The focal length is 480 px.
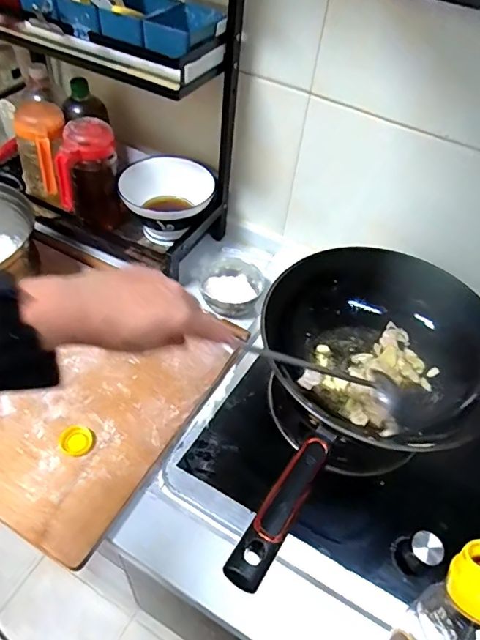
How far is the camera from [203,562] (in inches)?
24.25

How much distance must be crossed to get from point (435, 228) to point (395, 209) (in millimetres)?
85

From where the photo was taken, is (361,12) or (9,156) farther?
(9,156)

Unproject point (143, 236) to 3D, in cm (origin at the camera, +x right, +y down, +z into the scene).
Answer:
(-18.6, -16.1, 91.6)

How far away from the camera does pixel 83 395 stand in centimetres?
69.7

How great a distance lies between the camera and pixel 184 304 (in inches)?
16.03

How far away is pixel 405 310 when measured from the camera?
731 mm

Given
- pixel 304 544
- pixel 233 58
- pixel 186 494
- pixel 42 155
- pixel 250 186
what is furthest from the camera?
pixel 250 186

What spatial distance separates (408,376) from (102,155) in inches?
23.98

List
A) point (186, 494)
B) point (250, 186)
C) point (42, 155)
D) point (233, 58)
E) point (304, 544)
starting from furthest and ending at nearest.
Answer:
point (250, 186)
point (42, 155)
point (233, 58)
point (186, 494)
point (304, 544)

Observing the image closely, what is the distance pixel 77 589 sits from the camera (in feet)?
4.040

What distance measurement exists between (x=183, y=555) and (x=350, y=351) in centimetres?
36.4

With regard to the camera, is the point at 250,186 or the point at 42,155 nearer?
the point at 42,155

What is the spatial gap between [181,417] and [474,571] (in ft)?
1.475

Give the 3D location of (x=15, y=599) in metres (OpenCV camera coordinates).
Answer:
(-0.582, 0.722, 1.233)

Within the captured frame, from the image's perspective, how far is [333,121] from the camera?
2.551 feet

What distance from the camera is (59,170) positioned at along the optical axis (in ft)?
2.570

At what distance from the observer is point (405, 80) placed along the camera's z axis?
2.431 ft

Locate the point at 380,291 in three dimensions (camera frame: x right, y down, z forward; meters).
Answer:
(0.219, -0.044, 0.740)

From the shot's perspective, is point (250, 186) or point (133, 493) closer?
point (133, 493)

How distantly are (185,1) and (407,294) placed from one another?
0.539 meters

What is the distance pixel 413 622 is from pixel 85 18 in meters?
0.852

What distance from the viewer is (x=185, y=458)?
2.167 ft
